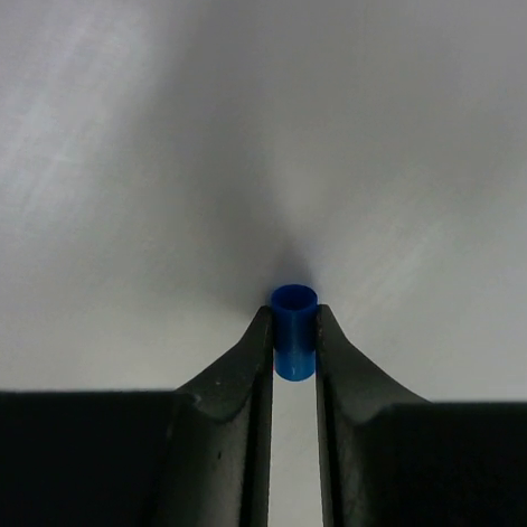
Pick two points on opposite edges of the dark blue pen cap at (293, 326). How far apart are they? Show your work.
Actual span ≈ 3.2 cm
Endpoints: (293, 284), (293, 380)
Span in the image = 380 − 284 = 96 px
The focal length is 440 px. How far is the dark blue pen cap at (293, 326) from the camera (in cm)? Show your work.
Depth = focal length × actual span ÷ span in the image = 440 × 3.2 ÷ 96 = 14.7 cm
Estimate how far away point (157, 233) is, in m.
0.127
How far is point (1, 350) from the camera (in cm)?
13.5
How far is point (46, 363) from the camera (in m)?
0.141
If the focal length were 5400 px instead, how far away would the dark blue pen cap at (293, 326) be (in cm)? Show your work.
Depth = focal length × actual span ÷ span in the image = 5400 × 3.2 ÷ 96 = 180.0 cm
